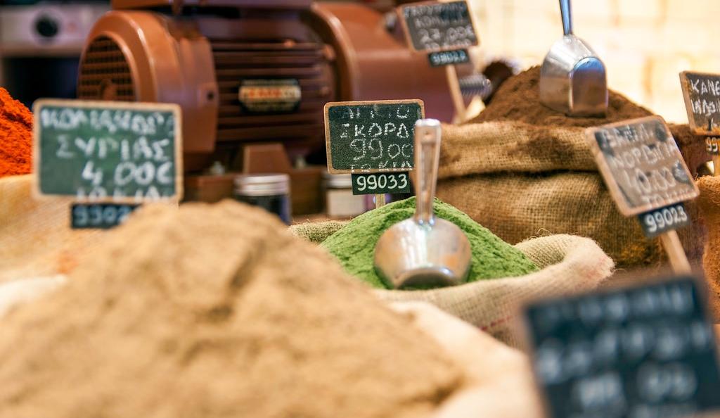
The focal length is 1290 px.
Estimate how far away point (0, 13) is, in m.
2.88
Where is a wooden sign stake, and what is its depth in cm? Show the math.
Position in the image: (455, 93)
Opposite edges: (449, 65), (461, 122)
Span in pixels = sqrt((461 - 449)**2 + (122 - 65)**2) = 58 px
Actual span ~ 9.3 cm
Depth = focal length * actual span / span in pixels = 1290 * 9.3 / 58 = 206.8 cm
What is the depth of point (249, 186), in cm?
221.0
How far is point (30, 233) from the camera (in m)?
1.33
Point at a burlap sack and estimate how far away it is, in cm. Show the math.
Position in the image: (506, 293)
Opposite edges: (294, 233), (609, 274)
Span in pixels = sqrt((609 - 294)**2 + (274 - 233)**2) = 318 px
Actual span ~ 32.4 cm
Depth = focal length * actual span / span in pixels = 1290 * 32.4 / 318 = 131.4 cm
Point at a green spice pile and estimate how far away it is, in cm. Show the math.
Position in the image: (394, 212)
Opposite edges: (330, 236), (537, 269)
Span in pixels = sqrt((537 - 330)**2 + (269 - 236)**2) = 210 px
Actual span ~ 23.1 cm
Depth = focal length * actual span / span in pixels = 1290 * 23.1 / 210 = 141.9 cm
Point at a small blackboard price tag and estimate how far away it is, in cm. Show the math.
Position in the image: (108, 150)
Opposite edges: (34, 144), (180, 157)
Span in pixels = sqrt((180 - 34)**2 + (157 - 144)**2) = 147 px
Actual span ~ 14.0 cm
Depth = focal length * actual span / span in pixels = 1290 * 14.0 / 147 = 122.9 cm
